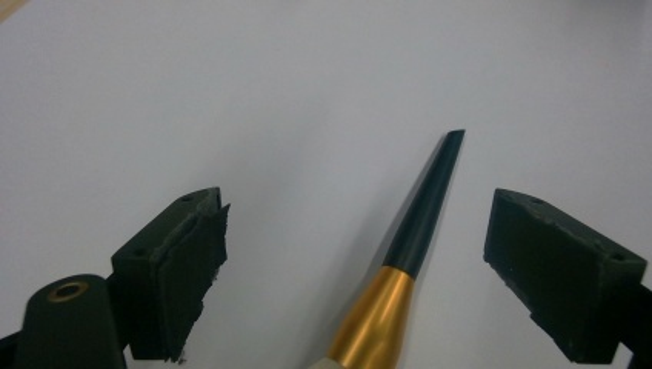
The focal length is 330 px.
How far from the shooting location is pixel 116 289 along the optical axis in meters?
0.06

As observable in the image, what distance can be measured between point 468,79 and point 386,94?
0.06 meters

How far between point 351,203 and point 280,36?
0.14 meters

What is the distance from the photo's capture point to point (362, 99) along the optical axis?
215 millimetres

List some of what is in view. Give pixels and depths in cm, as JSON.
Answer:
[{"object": "brush", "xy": [411, 239], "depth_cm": 15.8}]

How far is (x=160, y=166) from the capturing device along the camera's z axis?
0.20 m

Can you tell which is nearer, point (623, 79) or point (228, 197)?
point (228, 197)

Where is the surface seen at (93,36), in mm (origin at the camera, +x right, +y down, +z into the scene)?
(-172, -110, 244)

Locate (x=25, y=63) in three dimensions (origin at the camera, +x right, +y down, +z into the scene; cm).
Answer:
(-21.2, -8.5, 23.3)

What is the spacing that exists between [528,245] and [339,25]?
0.720ft

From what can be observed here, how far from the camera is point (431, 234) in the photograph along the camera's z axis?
0.539ft

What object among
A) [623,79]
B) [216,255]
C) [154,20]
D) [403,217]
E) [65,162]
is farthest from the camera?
[154,20]

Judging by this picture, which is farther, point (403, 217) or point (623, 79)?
point (623, 79)

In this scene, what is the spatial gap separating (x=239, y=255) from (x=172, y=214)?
100 mm

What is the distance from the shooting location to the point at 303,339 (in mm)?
156

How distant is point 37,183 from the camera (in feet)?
0.63

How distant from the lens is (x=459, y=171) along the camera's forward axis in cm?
19.2

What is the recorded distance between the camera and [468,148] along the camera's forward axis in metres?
0.20
